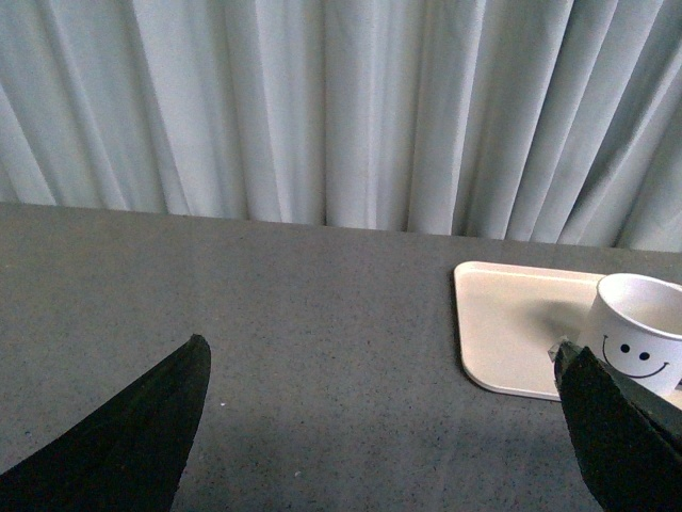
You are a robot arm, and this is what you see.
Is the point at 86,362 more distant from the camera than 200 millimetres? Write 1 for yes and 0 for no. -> 1
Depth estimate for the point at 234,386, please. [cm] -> 39.5 centimetres
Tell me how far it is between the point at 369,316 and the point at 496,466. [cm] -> 20.6 centimetres
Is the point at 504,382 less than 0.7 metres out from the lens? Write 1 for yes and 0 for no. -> 1
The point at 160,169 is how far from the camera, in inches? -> 25.5 inches
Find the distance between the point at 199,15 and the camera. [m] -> 0.548 metres
